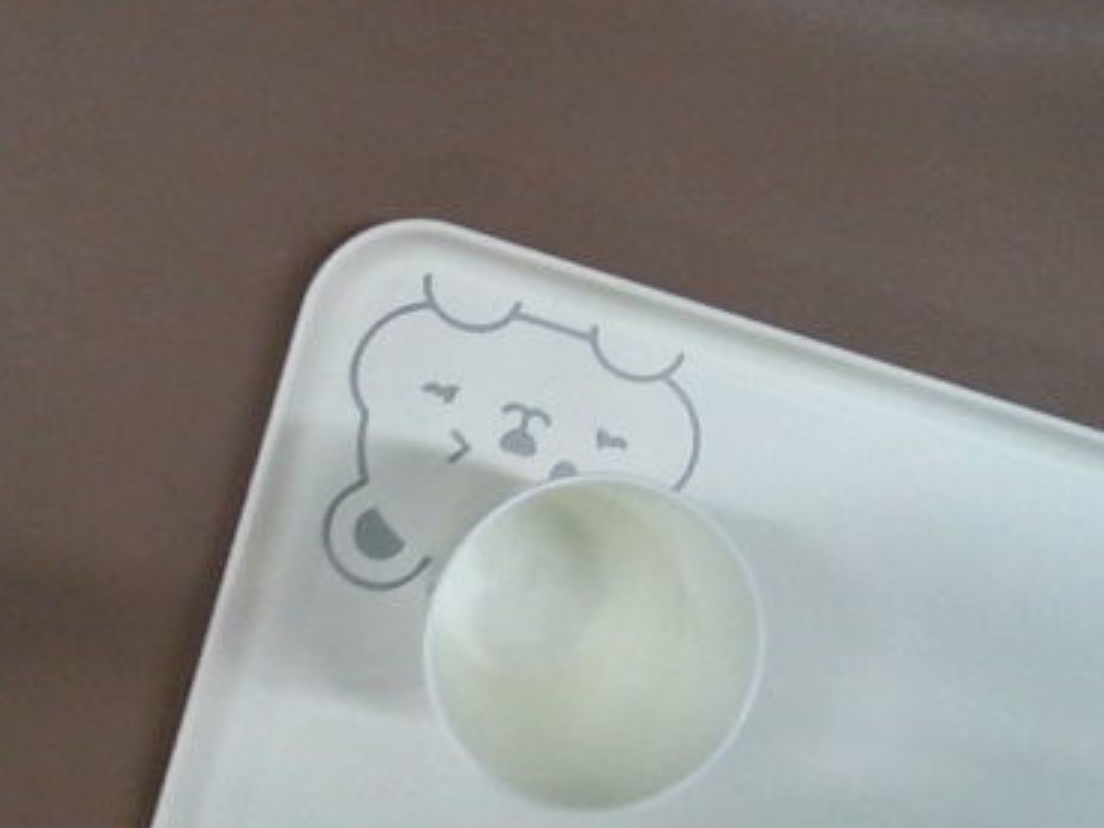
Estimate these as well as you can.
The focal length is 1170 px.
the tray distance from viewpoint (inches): 13.7
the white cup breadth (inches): 3.9
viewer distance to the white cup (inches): 13.4
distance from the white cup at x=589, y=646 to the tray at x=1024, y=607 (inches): 5.3
